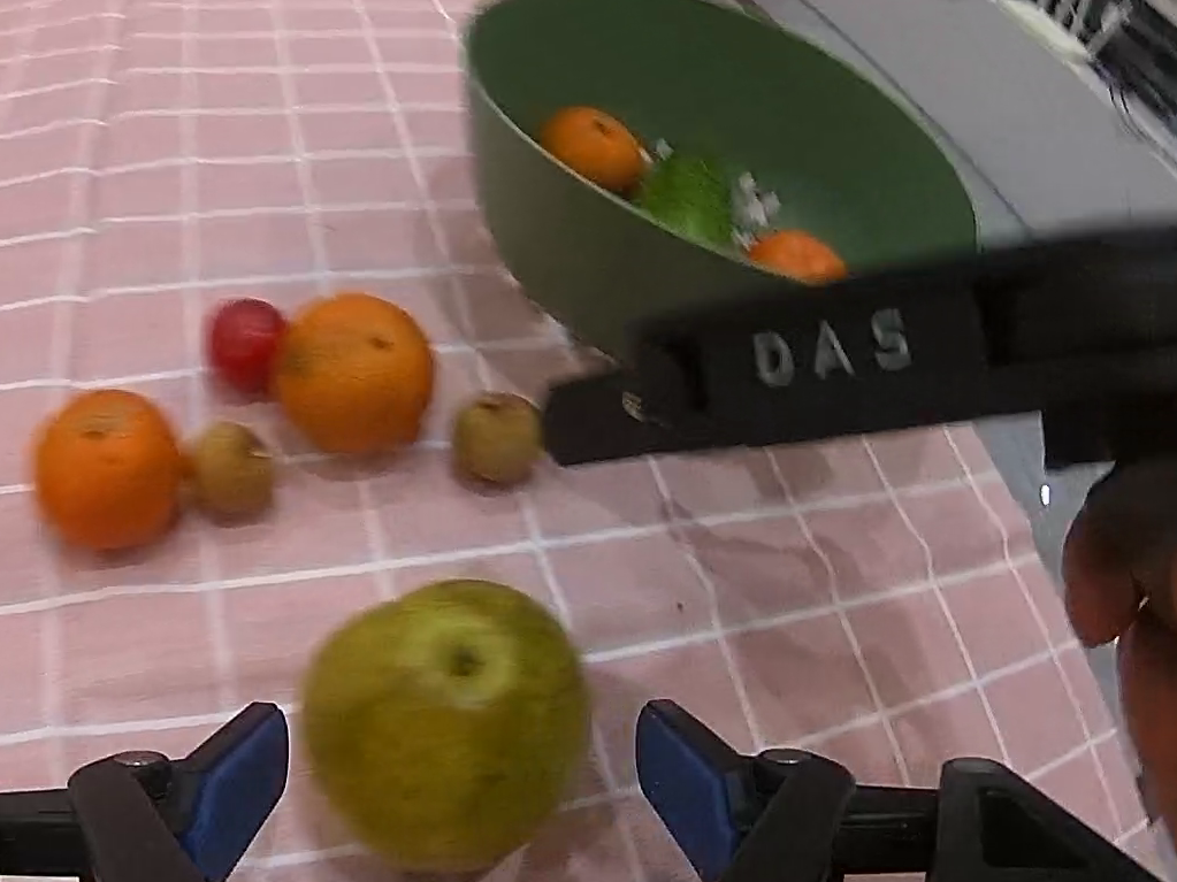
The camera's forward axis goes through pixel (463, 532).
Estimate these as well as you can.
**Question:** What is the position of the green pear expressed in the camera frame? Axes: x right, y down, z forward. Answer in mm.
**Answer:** [-4, 38, 151]

